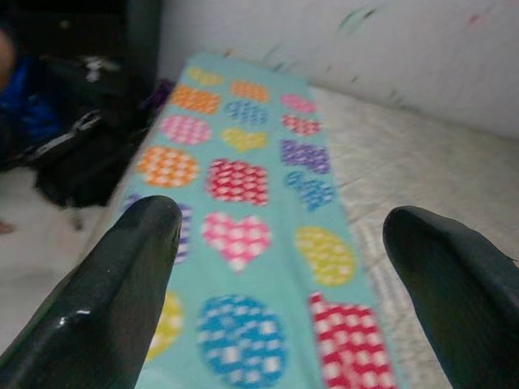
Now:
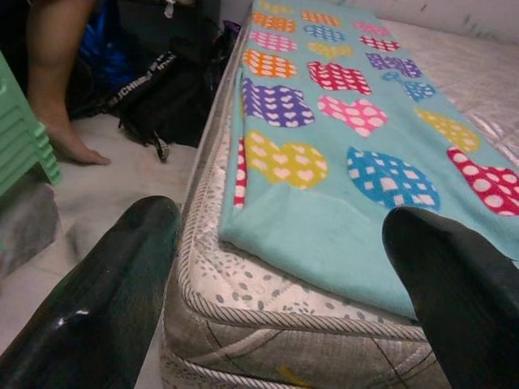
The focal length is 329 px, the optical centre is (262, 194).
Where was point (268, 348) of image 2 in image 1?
out of view
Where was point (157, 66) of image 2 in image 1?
[82, 125]
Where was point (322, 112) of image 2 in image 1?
[202, 238]
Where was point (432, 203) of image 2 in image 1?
[275, 368]
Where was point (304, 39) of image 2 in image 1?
[222, 123]
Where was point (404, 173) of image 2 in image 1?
[260, 326]
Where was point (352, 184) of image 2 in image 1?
[196, 352]
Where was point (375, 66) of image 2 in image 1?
[284, 160]
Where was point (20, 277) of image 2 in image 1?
out of view
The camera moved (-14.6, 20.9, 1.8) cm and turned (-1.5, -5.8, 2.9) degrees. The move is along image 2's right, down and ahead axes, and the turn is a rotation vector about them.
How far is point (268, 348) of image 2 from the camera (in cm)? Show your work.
Match in image 1: out of view, so can't triangulate
Depth by eye: about 27.6 cm
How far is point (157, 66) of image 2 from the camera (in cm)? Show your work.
Match in image 1: (82, 125)
Lens distortion: small
Without the rotation = (82, 125) rotated by (1.5, 5.8, -2.9) degrees = (119, 128)
Shift in y = 128 - 66 = 62 px
Pixels from centre = 128 - 194 = -66 px
Depth = (focal length * move down - pixels from centre * move ahead) / shift = (329 * 20.9 - (-66) * 1.8) / 62 = (6876.1 - (-118.8)) / 62 = 6994.9 / 62 = 112.8 cm
